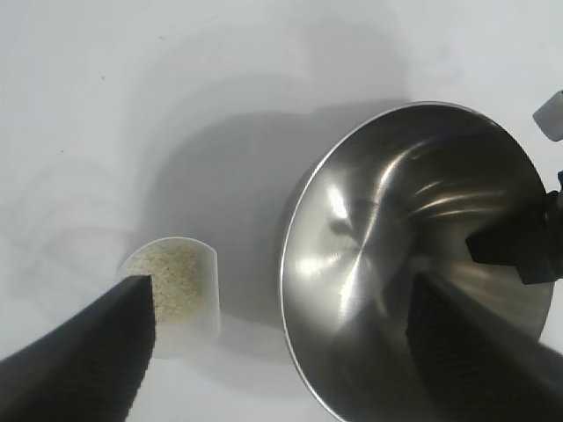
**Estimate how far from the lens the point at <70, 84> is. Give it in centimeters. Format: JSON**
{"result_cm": 33.5}

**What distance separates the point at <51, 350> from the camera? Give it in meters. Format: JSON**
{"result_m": 0.083}

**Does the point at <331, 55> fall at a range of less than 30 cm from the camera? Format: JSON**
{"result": false}

